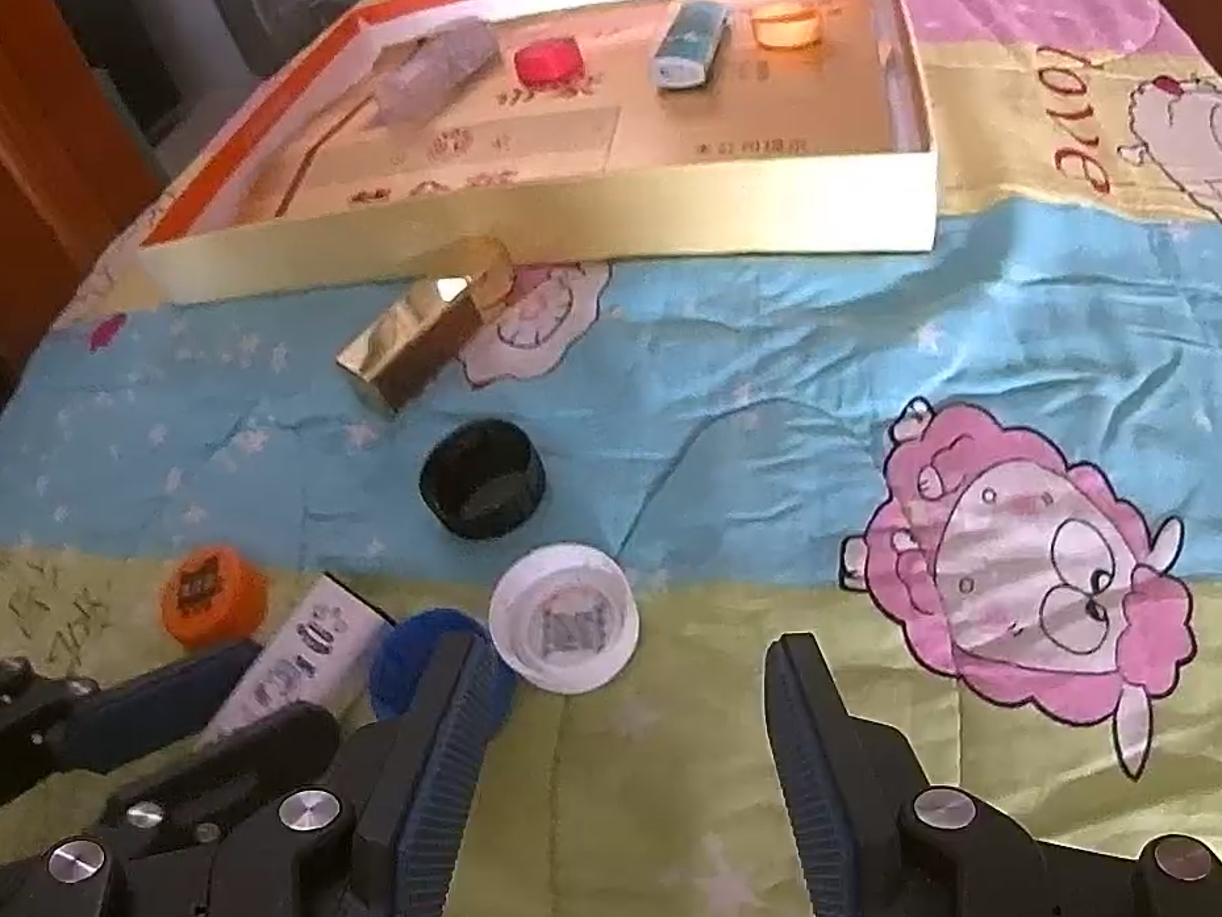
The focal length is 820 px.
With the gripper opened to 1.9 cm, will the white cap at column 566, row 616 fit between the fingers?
No.
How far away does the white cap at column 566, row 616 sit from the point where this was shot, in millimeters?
166 mm.
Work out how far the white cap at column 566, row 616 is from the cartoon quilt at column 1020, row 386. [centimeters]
12.4 cm.
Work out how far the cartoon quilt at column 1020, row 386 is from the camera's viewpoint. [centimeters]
18.8 cm.
